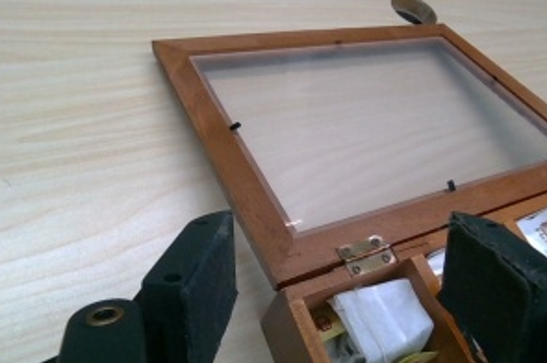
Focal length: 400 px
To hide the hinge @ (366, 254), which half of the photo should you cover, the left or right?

Right.

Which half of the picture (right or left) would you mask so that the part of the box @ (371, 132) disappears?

Right.

